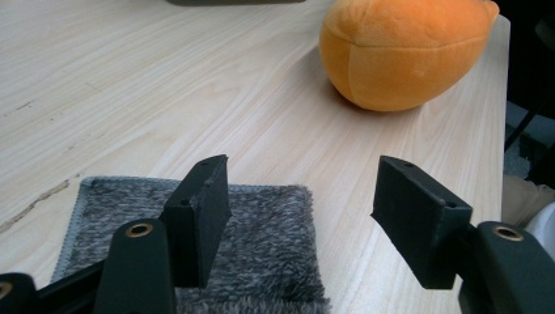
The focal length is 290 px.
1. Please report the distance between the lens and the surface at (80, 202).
15.9 cm
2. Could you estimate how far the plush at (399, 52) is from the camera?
19.7 cm
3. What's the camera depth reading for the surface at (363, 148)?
23.5 cm
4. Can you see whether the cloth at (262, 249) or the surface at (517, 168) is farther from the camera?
The surface at (517, 168)
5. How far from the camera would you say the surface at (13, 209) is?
16.3 cm
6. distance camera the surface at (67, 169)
18.4 cm
